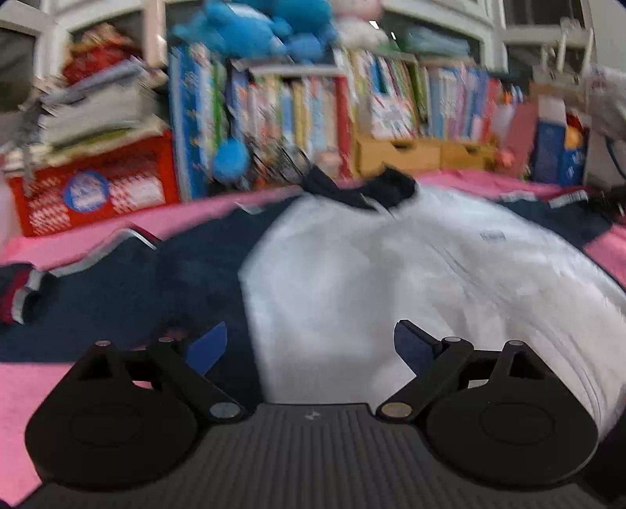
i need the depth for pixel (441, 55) Somewhere near 60.1 centimeters.
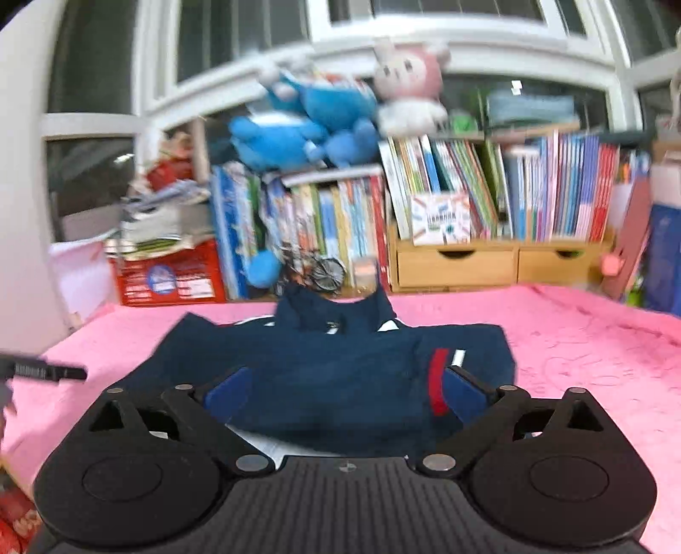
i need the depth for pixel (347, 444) Somewhere near 23.2 centimeters.
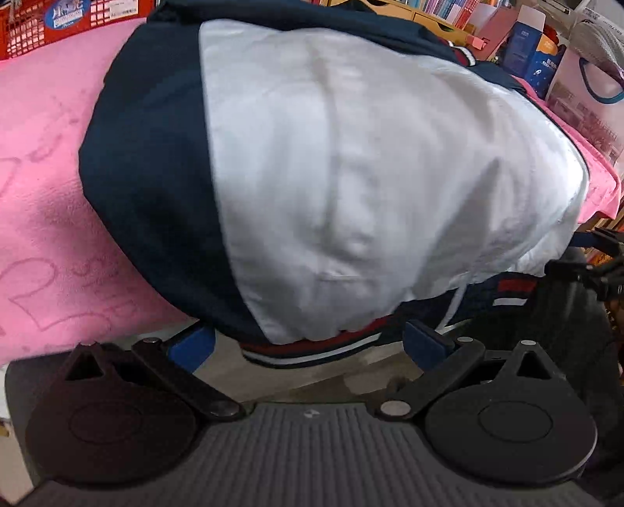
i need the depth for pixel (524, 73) Somewhere near 47.3 centimeters.
